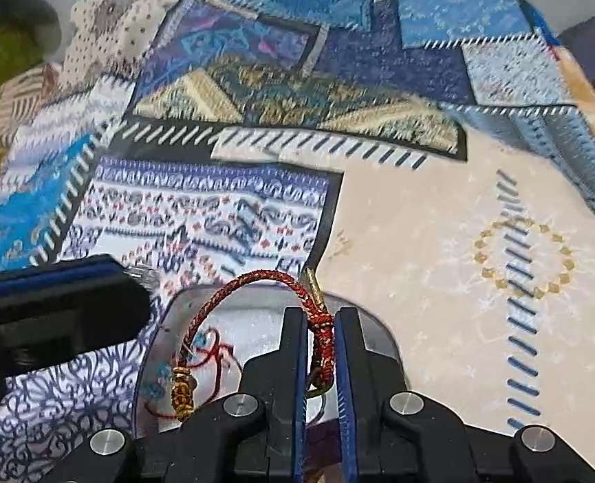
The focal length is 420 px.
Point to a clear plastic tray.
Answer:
[381, 337]

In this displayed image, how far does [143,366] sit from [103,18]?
57.2 centimetres

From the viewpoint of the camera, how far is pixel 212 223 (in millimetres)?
233

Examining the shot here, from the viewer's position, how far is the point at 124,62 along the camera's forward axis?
46.9 cm

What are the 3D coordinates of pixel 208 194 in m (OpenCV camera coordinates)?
(-0.053, -0.028, 0.248)

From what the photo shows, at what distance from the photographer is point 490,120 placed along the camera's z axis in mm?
391

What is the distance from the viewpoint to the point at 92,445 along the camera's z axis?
6.5cm

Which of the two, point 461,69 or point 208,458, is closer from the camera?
point 208,458

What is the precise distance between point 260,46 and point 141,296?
48.2cm

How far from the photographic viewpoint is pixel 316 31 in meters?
0.586

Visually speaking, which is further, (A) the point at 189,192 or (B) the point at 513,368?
(A) the point at 189,192

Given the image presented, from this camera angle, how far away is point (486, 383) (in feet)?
0.501

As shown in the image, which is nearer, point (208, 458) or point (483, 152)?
point (208, 458)

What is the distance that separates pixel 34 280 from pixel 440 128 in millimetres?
251

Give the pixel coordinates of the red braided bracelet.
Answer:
(251, 283)

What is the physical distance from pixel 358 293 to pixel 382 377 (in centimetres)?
10.7

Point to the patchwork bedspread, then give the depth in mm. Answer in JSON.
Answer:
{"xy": [463, 244], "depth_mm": 205}

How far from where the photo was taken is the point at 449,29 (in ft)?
1.686

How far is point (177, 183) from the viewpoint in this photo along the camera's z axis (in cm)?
25.7

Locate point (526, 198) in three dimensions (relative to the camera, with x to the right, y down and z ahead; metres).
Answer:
(0.133, -0.024, 0.222)
